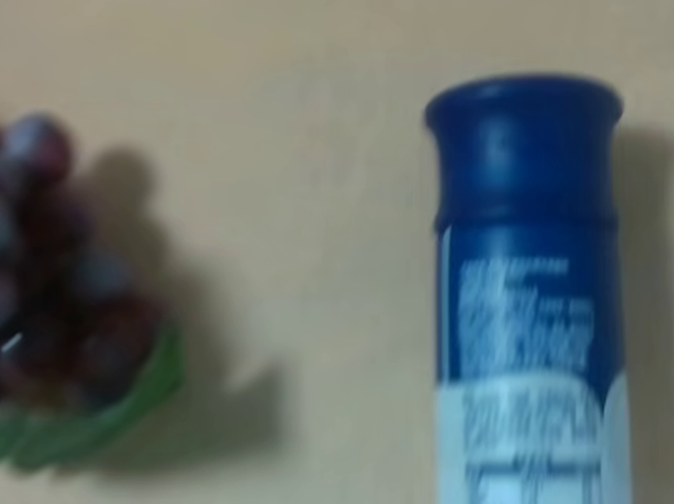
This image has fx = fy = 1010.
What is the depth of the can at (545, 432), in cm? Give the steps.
True span ~ 4.6 cm
Opposite edges: (436, 436), (627, 430)
Span in the image = sqrt((627 - 436)**2 + (436 - 430)**2) = 191 px
Distance from the camera = focal length * true span / span in the image = 1010 * 4.6 / 191 = 24.3 cm
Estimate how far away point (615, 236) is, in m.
0.246
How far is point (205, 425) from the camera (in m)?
0.299
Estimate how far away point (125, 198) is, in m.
0.301
